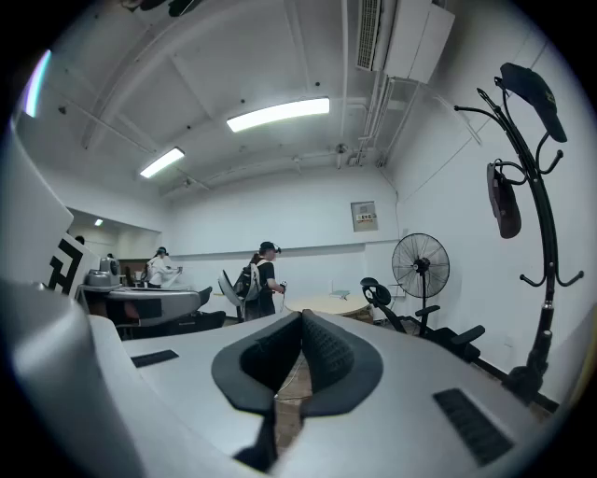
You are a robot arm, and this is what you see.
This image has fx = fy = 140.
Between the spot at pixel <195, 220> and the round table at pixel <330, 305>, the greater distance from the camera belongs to the spot at pixel <195, 220>.
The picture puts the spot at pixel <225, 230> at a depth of 2.90 m.
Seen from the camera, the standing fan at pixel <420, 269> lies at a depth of 1.46 m.
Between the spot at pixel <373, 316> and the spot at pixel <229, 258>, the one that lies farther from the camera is the spot at pixel <229, 258>.
